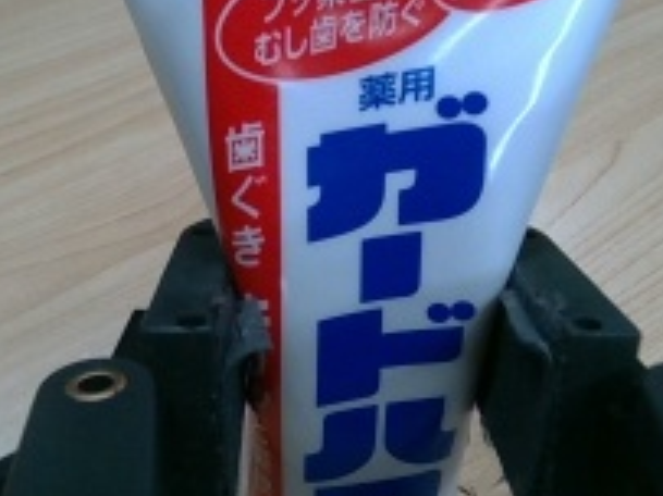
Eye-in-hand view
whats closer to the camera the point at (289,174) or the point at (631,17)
The point at (289,174)
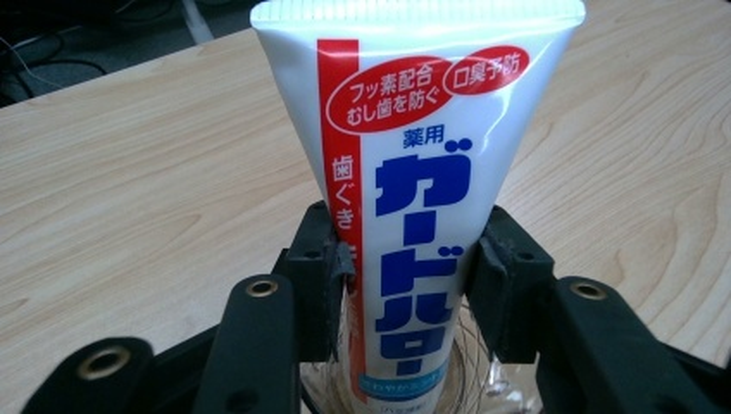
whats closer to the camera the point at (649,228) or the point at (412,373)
The point at (412,373)
